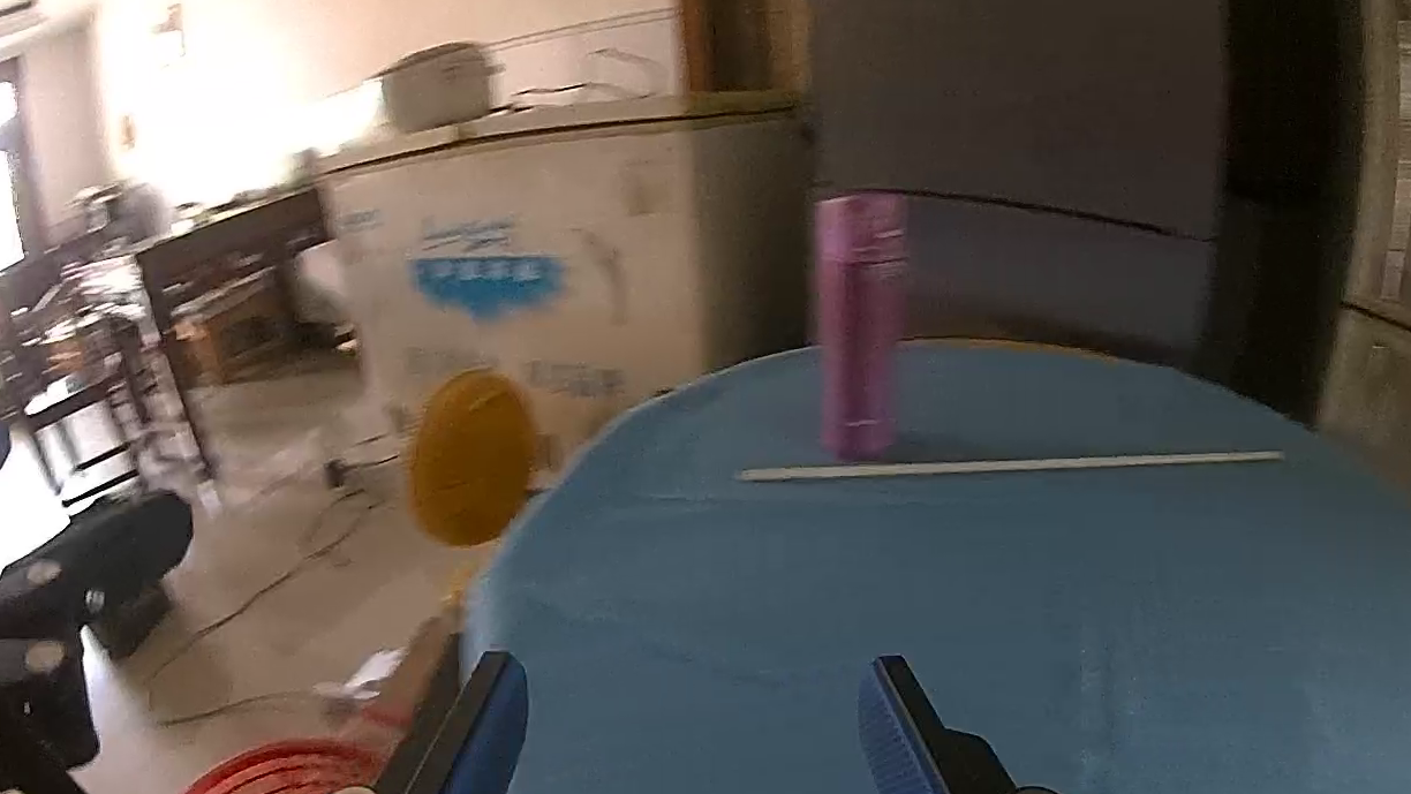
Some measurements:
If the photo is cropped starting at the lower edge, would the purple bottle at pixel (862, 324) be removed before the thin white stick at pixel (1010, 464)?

No

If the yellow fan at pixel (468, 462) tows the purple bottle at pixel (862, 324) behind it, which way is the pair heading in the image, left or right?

Left

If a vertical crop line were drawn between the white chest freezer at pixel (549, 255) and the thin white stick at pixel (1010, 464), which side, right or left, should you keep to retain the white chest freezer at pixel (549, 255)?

Left

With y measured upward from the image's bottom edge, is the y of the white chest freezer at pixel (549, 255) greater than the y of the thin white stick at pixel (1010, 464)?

Yes

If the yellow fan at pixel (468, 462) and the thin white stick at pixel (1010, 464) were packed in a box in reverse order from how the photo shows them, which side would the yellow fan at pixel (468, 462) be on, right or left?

Right

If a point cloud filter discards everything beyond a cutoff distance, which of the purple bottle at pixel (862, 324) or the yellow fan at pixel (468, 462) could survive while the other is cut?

The purple bottle

